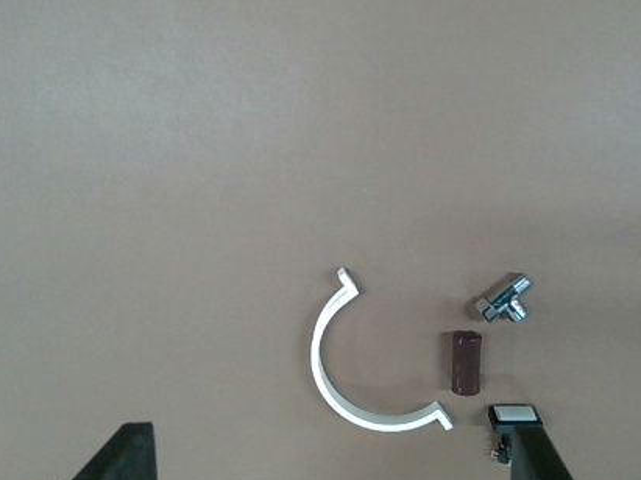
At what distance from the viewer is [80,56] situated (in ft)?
1.97

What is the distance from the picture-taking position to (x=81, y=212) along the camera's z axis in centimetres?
62.5

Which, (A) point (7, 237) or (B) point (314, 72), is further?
(A) point (7, 237)

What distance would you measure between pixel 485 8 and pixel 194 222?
1.173 feet

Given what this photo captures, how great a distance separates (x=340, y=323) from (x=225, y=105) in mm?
248

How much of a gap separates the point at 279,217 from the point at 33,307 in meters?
0.27

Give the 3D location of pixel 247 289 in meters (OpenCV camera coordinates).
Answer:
(-0.074, 0.050, 0.628)

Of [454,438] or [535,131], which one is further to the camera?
[454,438]

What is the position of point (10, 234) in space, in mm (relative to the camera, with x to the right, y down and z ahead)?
(-311, -6, 632)

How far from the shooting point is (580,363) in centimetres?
62.1

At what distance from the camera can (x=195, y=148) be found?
0.61 metres

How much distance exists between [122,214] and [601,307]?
50.1 cm

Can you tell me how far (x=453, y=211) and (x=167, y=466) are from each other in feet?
1.33

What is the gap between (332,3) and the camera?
58.1 centimetres

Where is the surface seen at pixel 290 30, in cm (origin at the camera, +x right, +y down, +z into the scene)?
(-2.8, -20.4, 58.7)

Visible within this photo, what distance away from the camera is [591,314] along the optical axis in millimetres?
613

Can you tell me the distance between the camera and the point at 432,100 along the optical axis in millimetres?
589

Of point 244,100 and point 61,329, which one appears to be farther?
point 61,329

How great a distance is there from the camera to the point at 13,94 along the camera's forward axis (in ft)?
2.00

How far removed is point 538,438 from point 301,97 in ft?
1.64

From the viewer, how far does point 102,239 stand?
0.63m
